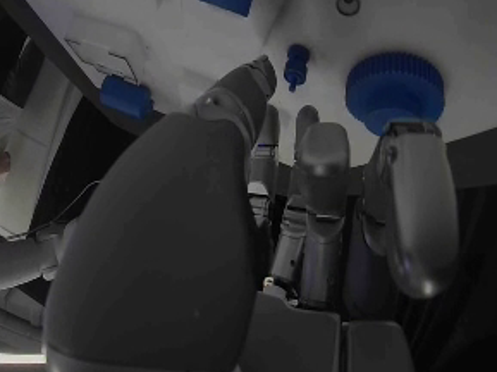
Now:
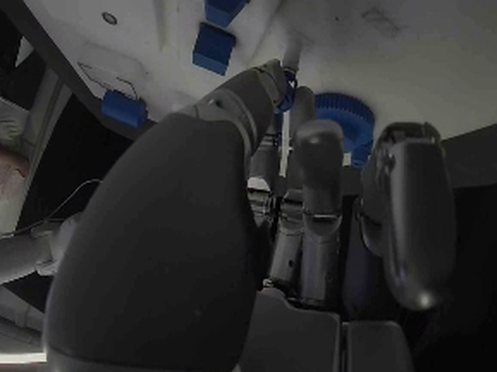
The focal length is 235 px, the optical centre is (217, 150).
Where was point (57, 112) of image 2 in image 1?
[69, 113]
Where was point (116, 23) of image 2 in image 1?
out of view
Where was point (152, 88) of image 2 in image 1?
[154, 69]
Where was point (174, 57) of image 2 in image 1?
[177, 12]
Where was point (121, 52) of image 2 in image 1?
[113, 20]
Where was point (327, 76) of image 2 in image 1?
[391, 25]
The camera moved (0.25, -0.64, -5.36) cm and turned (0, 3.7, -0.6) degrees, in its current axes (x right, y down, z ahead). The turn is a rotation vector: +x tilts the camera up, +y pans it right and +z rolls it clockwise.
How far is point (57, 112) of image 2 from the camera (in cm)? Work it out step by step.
Match in image 1: (69, 113)
Lens distortion: too large to triangulate
Depth ≈ 158.2 cm
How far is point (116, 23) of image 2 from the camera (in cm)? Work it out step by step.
Match in image 1: out of view, so can't triangulate
Depth ≈ 16.0 cm
